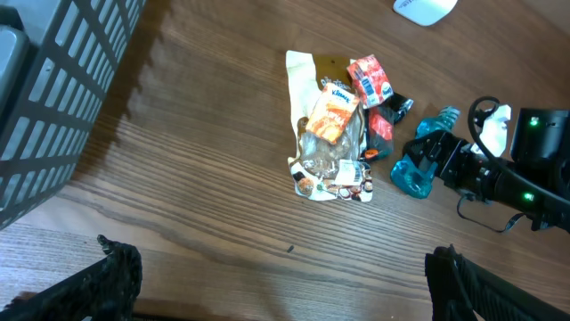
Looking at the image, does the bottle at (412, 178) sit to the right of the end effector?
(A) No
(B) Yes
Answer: B
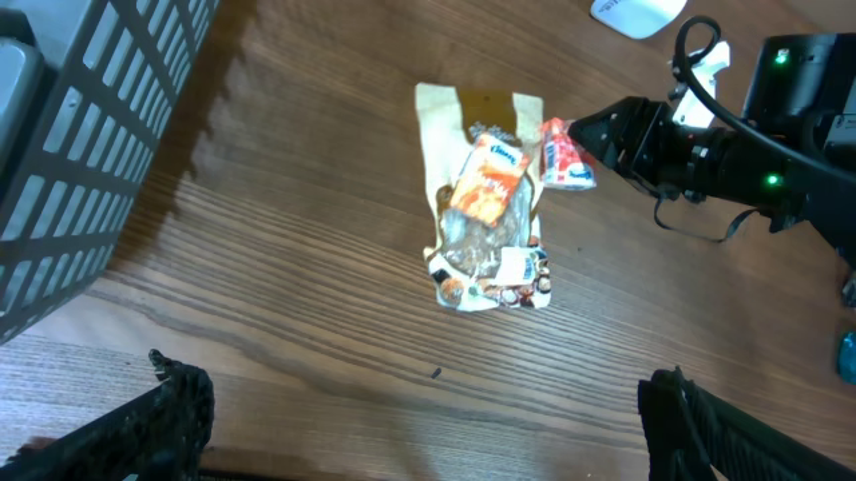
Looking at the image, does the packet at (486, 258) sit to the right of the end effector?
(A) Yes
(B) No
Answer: A
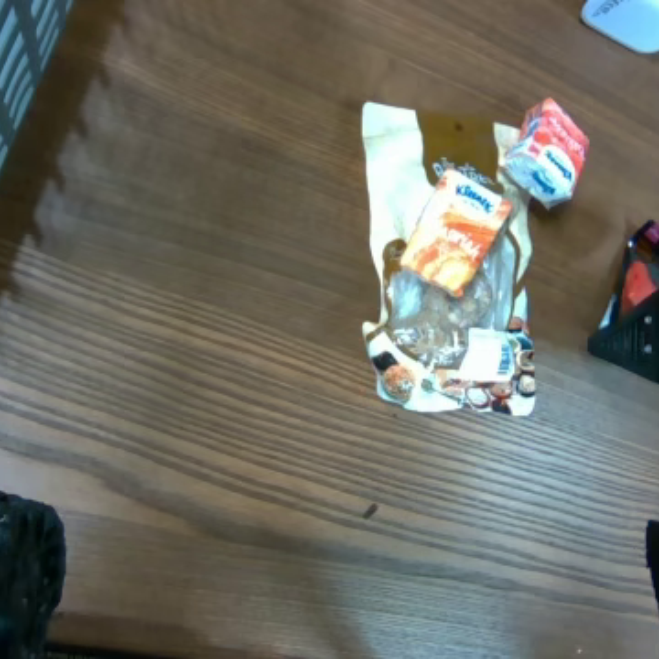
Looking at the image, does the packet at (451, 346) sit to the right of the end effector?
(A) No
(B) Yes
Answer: B
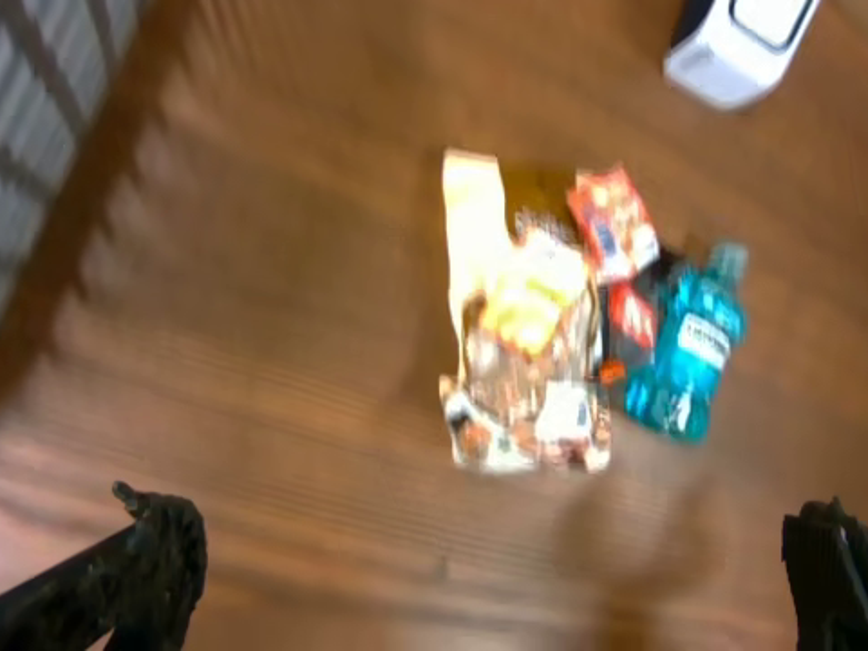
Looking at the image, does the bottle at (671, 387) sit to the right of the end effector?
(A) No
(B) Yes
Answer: B
